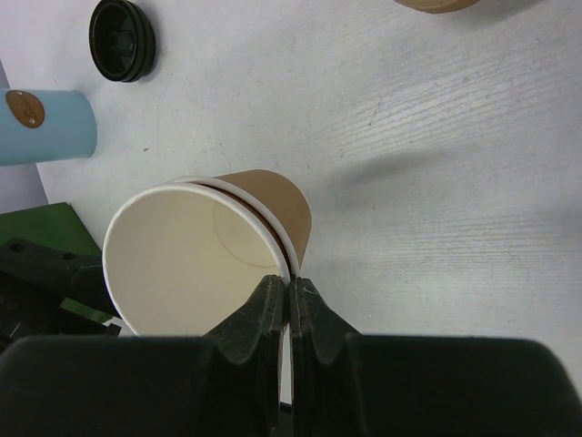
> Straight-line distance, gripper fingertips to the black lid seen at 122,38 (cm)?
40.9 centimetres.
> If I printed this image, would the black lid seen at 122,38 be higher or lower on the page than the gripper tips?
Higher.
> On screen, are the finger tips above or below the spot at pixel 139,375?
Above.
